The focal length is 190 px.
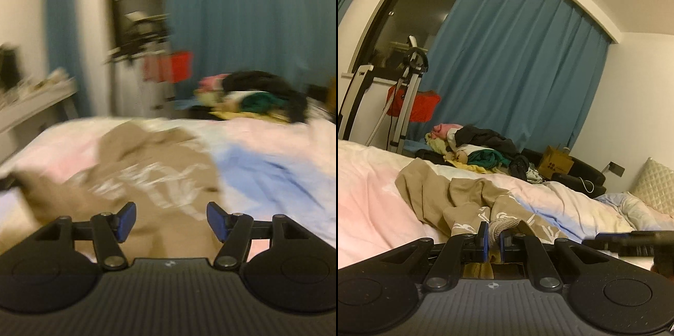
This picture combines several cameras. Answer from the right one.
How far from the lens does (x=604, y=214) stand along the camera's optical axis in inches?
29.90

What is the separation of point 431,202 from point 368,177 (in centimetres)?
17.1

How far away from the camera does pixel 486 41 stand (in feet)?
4.46

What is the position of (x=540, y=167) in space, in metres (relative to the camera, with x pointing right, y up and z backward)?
(0.329, 0.005, -1.828)

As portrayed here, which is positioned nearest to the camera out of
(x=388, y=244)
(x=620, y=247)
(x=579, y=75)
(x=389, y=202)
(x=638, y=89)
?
(x=620, y=247)

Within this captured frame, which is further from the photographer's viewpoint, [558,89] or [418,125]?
[558,89]

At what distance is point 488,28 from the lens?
1.30m

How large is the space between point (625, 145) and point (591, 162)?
44.4 cm

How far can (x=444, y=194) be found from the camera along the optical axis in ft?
1.23

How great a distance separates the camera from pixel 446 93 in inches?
56.45

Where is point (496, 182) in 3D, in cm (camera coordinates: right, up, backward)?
(-3.2, -4.9, -64.5)

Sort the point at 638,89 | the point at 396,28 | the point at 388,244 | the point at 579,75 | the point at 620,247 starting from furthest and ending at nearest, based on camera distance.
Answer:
the point at 579,75, the point at 638,89, the point at 396,28, the point at 388,244, the point at 620,247

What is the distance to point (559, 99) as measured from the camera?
1.85 meters

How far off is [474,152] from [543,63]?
114.2cm

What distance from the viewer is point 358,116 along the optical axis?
1243 mm

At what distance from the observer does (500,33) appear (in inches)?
54.51

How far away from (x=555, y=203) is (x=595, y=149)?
4.844ft

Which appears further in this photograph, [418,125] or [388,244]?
[418,125]

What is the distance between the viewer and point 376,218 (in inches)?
9.96

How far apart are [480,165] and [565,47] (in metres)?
1.54

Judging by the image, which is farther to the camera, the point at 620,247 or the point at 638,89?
the point at 638,89

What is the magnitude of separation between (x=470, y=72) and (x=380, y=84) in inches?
30.67

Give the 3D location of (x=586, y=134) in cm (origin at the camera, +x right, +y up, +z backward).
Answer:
(92.5, 38.2, -203.2)
